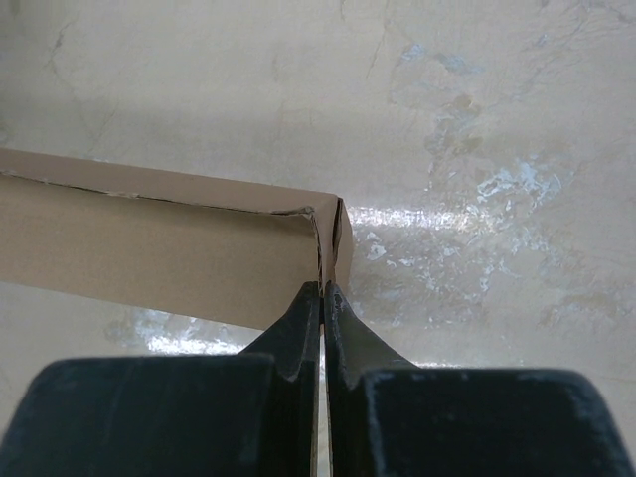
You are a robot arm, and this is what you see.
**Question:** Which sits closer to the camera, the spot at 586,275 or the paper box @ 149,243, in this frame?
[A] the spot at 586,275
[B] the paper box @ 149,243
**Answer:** B

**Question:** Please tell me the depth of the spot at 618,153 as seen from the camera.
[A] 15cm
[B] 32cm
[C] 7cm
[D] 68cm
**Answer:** B

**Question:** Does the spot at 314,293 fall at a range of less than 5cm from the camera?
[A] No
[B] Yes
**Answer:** A

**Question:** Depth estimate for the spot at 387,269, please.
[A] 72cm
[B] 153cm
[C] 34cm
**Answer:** C

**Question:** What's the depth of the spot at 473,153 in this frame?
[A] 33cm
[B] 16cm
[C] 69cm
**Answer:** A

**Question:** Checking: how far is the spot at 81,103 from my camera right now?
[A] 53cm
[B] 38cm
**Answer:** B

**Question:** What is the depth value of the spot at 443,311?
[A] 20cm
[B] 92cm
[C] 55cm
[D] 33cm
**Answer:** D

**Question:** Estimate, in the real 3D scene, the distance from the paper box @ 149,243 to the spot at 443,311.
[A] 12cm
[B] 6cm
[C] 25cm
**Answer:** C

